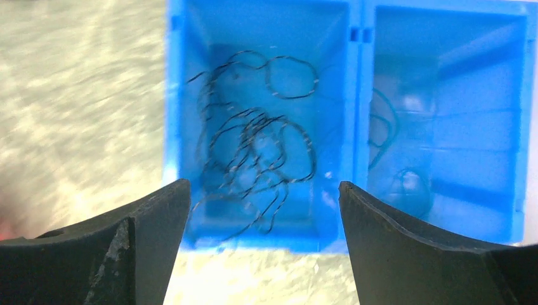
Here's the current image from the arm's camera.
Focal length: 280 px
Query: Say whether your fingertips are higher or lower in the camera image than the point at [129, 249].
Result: In the camera image, the fingertips appear higher than the point at [129, 249].
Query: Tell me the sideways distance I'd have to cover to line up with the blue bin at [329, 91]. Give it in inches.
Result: My estimate is 2.4in right.
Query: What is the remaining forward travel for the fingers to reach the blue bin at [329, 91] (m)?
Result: Something like 0.137m.
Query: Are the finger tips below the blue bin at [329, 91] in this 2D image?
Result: Yes.
